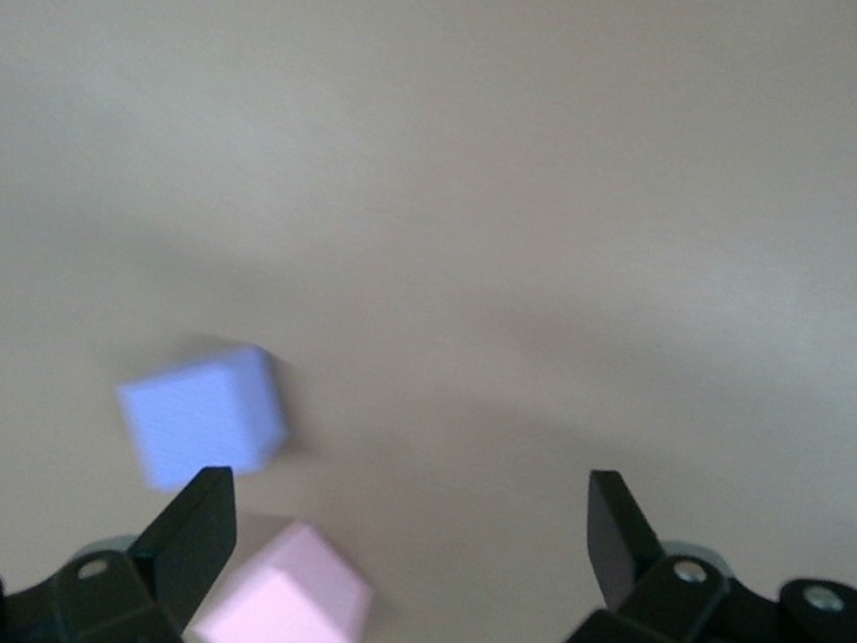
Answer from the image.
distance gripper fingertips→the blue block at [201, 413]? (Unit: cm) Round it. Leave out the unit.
21
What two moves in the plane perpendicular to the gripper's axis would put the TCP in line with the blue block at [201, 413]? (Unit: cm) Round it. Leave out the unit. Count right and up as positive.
[-13, -3]
